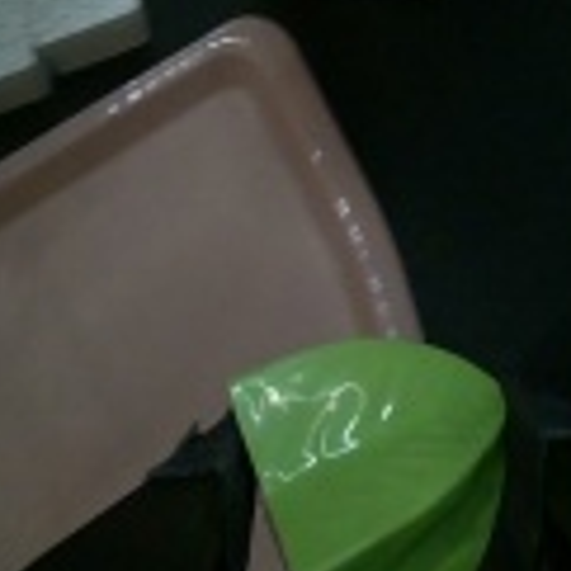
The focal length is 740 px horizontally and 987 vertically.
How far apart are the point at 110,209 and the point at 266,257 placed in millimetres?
65

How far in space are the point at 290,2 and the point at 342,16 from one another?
2.3cm

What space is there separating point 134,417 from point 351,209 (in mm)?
107

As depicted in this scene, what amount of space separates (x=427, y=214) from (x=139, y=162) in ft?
0.401

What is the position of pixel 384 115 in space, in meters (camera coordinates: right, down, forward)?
(0.044, -0.055, 0.325)

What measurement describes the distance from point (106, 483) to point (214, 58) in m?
0.136

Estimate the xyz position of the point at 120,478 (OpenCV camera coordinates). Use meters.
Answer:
(-0.065, 0.058, 0.296)

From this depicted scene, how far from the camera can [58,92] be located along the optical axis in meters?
0.326

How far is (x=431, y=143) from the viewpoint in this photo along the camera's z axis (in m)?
0.322

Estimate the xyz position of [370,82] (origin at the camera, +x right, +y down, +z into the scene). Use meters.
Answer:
(0.038, -0.066, 0.328)

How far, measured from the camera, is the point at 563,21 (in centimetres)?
33.1

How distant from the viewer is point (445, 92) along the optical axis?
32.6cm

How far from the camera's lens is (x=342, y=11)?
0.333 meters

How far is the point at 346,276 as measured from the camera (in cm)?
30.5

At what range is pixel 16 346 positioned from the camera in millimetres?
304

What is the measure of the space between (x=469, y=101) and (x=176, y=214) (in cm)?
13.2

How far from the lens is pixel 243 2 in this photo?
0.334 metres

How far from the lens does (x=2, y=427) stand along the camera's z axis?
299mm
